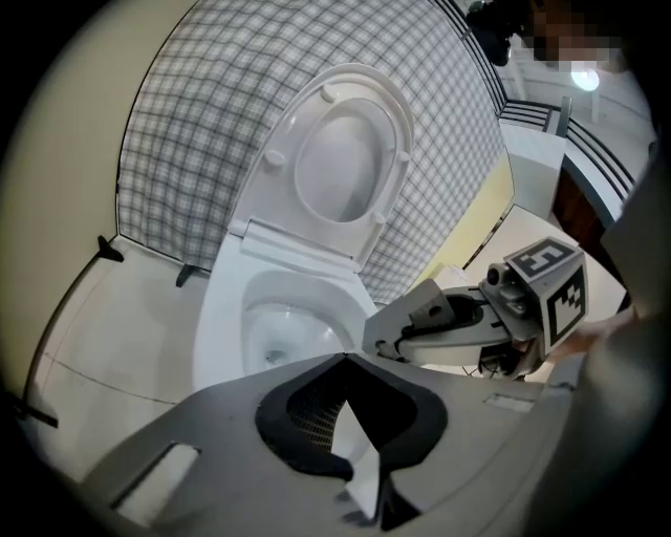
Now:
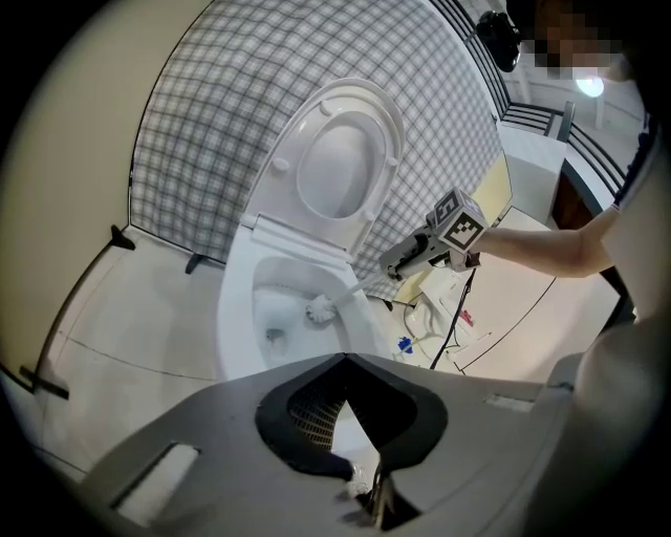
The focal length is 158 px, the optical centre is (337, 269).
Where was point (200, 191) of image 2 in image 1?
[189, 196]
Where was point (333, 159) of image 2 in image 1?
[337, 154]
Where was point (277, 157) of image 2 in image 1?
[270, 150]
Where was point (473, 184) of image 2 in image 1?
[478, 182]
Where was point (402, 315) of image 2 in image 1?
hidden
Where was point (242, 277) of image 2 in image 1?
[228, 304]
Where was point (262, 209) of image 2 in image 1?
[254, 213]
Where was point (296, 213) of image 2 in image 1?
[294, 217]
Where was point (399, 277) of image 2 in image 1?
moved
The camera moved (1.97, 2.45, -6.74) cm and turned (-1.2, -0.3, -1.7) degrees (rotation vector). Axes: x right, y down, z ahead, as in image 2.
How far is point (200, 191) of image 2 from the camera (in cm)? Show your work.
Match in image 1: (189, 196)
Lens distortion: too large to triangulate
Estimated depth ≈ 49.7 cm
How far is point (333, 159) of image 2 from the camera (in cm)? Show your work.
Match in image 1: (337, 154)
Lens distortion: too large to triangulate
Estimated depth ≈ 41.4 cm
